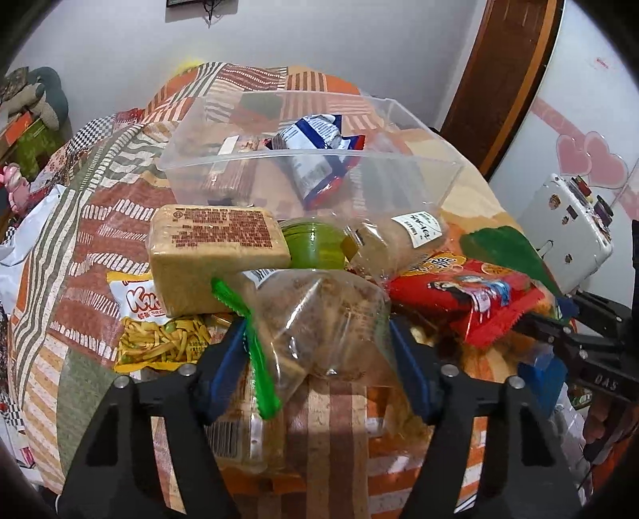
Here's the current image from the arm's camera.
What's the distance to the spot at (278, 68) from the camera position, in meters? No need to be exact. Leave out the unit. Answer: 0.66
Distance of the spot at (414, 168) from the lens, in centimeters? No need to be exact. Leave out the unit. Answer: 19
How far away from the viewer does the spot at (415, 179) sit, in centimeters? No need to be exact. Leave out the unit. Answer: 20
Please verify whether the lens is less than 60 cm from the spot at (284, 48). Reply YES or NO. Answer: NO
